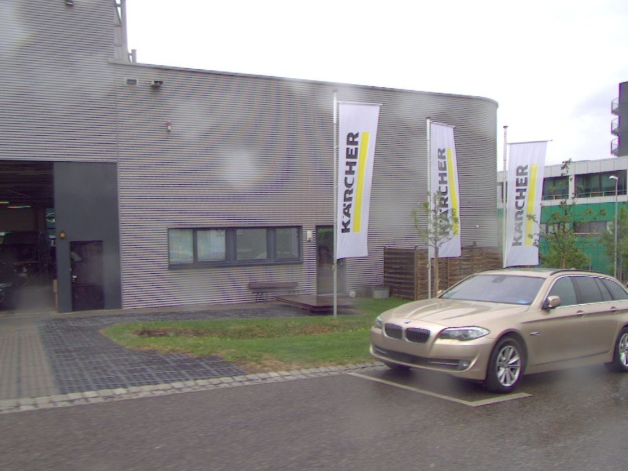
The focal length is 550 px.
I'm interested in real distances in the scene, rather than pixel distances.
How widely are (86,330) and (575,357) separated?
28.0ft

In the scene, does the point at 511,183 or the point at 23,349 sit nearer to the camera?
the point at 23,349

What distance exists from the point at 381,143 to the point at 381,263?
14.7ft

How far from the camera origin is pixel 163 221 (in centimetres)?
1782

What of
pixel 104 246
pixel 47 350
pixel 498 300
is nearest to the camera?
pixel 498 300

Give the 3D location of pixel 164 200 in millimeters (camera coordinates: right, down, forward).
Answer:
(-4917, -1118, 17841)

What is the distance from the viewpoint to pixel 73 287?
17.6 m

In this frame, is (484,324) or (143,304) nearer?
(484,324)

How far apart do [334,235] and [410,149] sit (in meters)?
8.91

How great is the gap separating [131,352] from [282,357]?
7.69 ft

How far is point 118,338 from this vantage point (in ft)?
30.1

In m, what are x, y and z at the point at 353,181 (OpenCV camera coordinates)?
(1.05, -1.40, 15.36)

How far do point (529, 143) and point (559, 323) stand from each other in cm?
1287

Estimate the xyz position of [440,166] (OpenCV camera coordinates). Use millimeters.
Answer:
(3807, -2004, 17526)

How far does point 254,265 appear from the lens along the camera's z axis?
19387 millimetres

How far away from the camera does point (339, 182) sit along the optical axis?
15015 millimetres

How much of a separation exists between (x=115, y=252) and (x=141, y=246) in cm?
84

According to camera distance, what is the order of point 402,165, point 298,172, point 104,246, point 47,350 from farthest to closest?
1. point 402,165
2. point 298,172
3. point 104,246
4. point 47,350

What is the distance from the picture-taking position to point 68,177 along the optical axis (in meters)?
16.4

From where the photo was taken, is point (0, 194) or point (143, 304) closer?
point (143, 304)

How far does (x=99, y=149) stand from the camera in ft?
55.2

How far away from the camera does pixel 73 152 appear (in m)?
16.4

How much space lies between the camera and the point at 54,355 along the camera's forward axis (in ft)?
25.1
